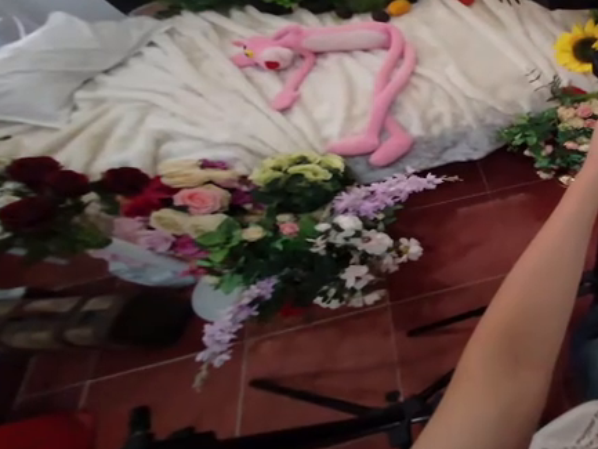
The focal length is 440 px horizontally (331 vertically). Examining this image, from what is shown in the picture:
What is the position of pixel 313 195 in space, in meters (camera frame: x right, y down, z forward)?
(0.024, -0.108, 1.530)

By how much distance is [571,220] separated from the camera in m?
0.338

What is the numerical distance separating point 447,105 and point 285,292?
0.936 meters

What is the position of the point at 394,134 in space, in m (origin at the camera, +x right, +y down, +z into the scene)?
(0.264, -0.405, 1.644)

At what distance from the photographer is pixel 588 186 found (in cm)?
35.4

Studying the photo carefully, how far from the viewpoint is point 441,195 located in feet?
6.893

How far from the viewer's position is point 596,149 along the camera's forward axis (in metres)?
0.364

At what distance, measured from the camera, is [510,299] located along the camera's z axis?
12.47 inches

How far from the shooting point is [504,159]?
1.818m

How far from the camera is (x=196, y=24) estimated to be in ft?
8.828

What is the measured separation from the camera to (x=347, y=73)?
188.9 cm

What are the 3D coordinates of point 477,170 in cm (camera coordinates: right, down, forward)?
(66.7, -28.3, 192.7)

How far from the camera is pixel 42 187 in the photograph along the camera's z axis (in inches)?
55.94
